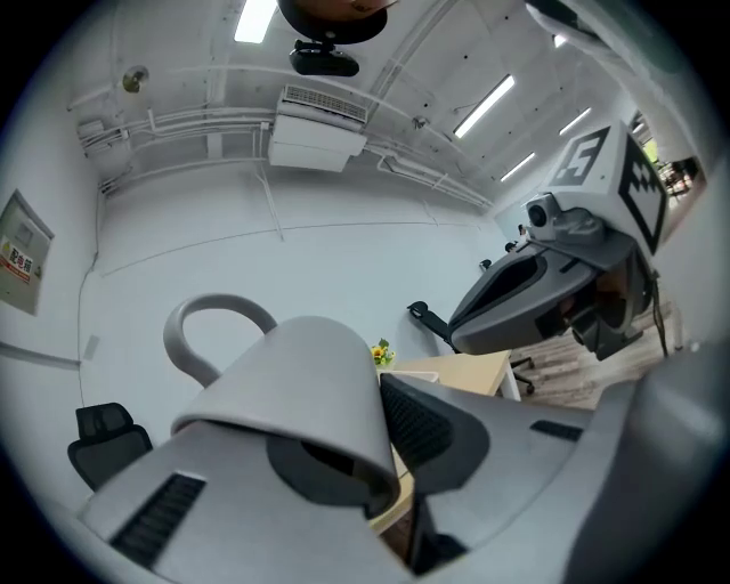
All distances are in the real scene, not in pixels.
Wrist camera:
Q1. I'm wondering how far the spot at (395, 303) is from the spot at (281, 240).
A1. About 1.15 m apart.

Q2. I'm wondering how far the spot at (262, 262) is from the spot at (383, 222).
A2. About 1.42 m apart.

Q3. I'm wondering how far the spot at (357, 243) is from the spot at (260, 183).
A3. About 1.15 m apart.

